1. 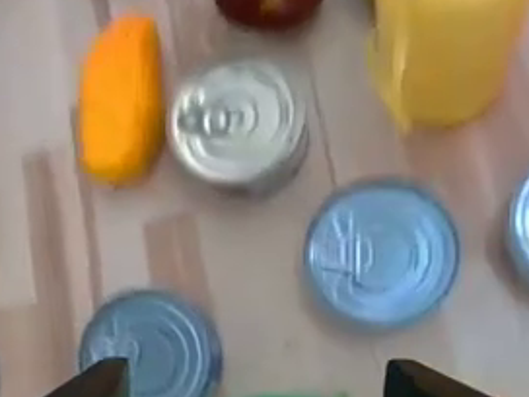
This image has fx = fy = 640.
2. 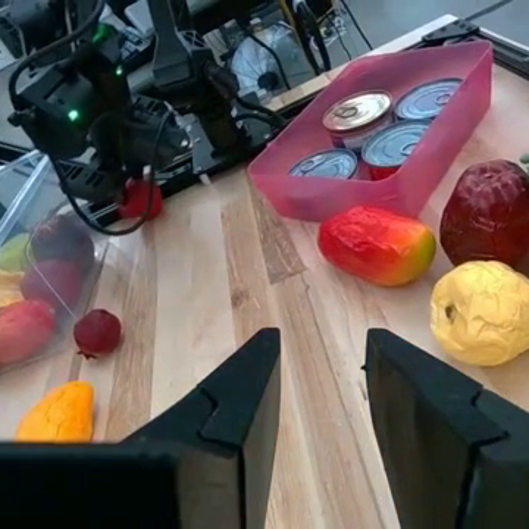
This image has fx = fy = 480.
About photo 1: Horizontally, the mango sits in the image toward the left.
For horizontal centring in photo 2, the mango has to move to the left.
